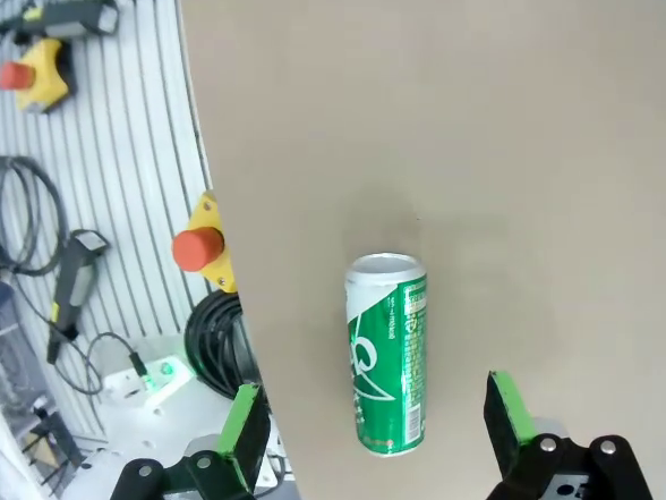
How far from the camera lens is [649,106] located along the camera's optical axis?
0.22 meters

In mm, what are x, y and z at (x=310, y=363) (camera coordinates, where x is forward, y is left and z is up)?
(313, 18, -89)

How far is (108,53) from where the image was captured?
424 millimetres

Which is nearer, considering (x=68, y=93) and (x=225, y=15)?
(x=225, y=15)

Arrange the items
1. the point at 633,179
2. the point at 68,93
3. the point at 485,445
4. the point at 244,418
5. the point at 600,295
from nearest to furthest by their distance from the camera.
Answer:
the point at 244,418, the point at 633,179, the point at 600,295, the point at 485,445, the point at 68,93

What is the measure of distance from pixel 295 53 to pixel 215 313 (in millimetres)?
280

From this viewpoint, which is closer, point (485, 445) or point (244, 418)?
point (244, 418)

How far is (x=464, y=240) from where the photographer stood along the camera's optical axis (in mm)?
269

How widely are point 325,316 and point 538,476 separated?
9.16 inches

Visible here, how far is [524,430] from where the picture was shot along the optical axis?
0.09 metres

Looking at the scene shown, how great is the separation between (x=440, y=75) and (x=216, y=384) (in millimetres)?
395

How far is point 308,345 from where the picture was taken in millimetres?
309

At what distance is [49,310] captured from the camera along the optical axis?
0.53 meters

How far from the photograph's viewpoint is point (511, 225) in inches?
10.25

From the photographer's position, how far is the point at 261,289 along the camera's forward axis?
30.7 centimetres

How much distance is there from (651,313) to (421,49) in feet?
0.87

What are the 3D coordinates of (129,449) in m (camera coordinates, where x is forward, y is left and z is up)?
(0.344, 0.208, -0.202)

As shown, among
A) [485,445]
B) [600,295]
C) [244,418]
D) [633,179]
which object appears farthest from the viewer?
[485,445]

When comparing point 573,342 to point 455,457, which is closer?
point 573,342

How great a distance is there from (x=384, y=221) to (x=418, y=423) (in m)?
0.14

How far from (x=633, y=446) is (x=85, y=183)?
691 millimetres

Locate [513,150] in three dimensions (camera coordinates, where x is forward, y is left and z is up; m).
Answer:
(0.250, -0.121, 0.067)

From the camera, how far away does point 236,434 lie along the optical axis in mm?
104
